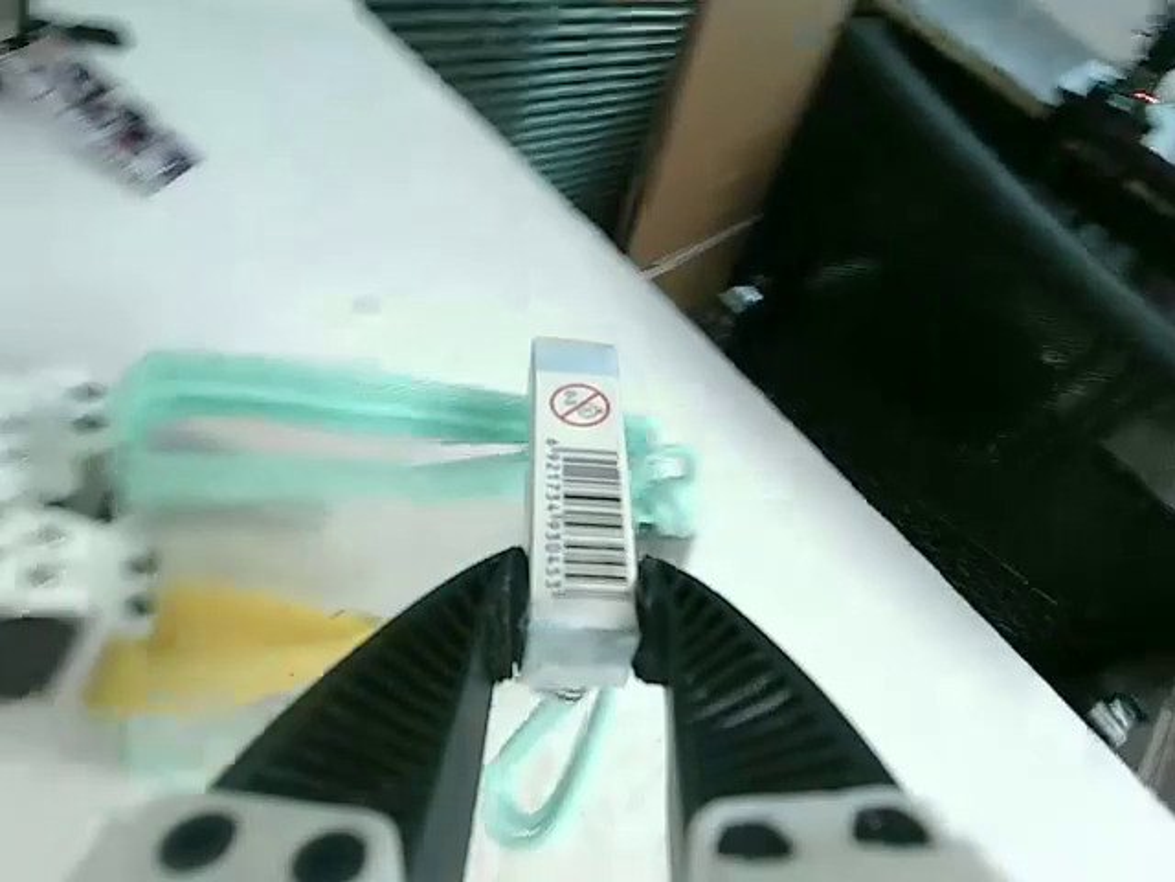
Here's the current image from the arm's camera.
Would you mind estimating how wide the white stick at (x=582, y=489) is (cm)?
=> Something like 1.8 cm.
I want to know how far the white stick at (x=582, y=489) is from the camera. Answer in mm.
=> 149 mm.
